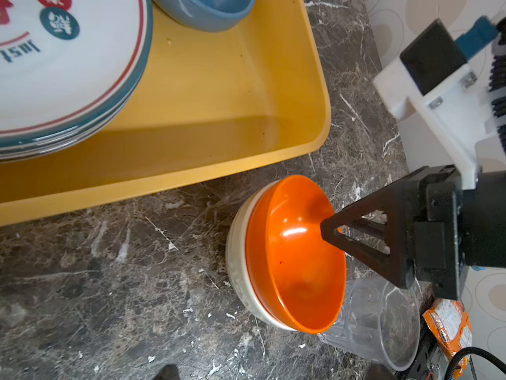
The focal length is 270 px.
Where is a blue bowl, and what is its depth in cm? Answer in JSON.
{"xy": [204, 11], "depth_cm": 20.5}
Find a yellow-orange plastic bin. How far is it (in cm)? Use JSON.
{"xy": [228, 108], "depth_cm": 26.3}
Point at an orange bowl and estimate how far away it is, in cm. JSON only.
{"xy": [296, 265], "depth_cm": 24.4}
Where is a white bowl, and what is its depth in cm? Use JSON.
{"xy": [236, 237], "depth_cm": 19.2}
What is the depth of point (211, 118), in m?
0.248
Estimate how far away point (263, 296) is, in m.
0.179
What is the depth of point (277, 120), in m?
0.291
